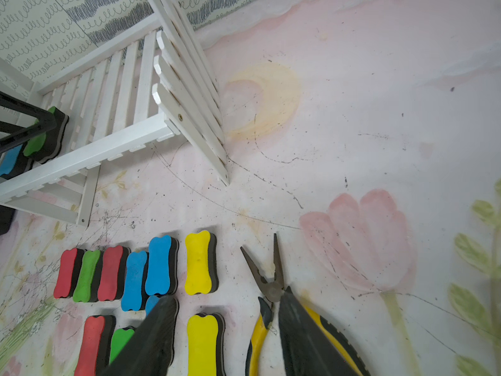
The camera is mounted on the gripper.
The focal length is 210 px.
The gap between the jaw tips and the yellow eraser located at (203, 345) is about 0.175 m.
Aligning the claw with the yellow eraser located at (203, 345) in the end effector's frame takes 0.023 m left and 0.158 m down.
